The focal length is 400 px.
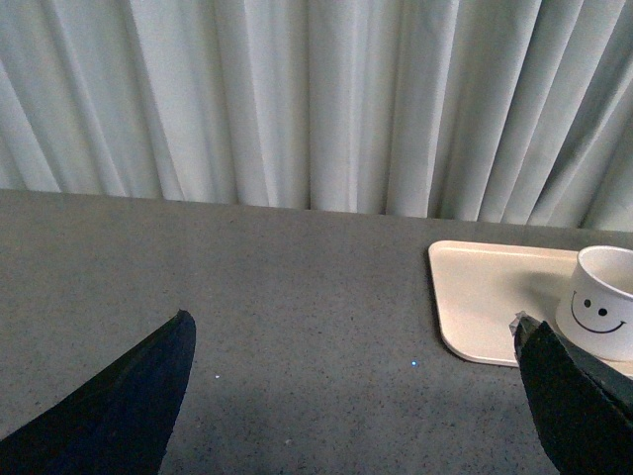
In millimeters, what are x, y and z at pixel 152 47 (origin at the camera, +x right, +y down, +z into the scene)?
(-231, -277, 553)

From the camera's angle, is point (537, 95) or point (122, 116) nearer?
point (537, 95)

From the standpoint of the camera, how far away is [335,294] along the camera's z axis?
1.616 ft

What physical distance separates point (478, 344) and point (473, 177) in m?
0.299

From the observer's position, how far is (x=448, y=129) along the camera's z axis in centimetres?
60.7

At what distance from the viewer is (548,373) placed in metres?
0.086

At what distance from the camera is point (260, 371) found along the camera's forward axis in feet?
1.260

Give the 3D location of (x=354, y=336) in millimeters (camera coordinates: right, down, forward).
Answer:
(42, 101, 427)

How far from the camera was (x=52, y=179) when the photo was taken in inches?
28.91

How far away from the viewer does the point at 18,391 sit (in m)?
0.363

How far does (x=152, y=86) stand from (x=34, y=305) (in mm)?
338

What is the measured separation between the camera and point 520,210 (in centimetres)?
64.1

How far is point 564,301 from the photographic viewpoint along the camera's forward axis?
429mm

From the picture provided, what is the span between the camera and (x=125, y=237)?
0.614 meters

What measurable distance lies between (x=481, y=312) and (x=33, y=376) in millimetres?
478

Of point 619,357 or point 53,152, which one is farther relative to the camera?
point 53,152

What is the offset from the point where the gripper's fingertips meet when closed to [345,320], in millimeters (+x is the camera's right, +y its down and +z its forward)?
(25, 66, 348)

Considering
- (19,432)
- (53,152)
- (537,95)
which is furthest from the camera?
(53,152)

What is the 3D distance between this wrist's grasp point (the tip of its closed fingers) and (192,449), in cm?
27.9

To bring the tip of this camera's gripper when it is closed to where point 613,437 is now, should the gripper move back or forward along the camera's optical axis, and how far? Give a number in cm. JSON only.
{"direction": "back", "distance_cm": 3.2}

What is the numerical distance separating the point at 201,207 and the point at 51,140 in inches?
11.12

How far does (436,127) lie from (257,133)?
0.272 meters

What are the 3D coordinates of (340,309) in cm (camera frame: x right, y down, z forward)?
(2.9, 7.8, 46.7)

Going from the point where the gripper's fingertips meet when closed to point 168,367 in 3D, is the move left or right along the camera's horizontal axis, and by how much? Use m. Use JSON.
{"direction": "left", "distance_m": 0.041}

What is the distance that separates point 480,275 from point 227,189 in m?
0.449

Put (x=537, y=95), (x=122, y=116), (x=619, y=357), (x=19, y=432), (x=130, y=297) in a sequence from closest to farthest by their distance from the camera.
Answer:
(x=19, y=432), (x=619, y=357), (x=130, y=297), (x=537, y=95), (x=122, y=116)

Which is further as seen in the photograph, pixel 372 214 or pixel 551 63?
pixel 372 214
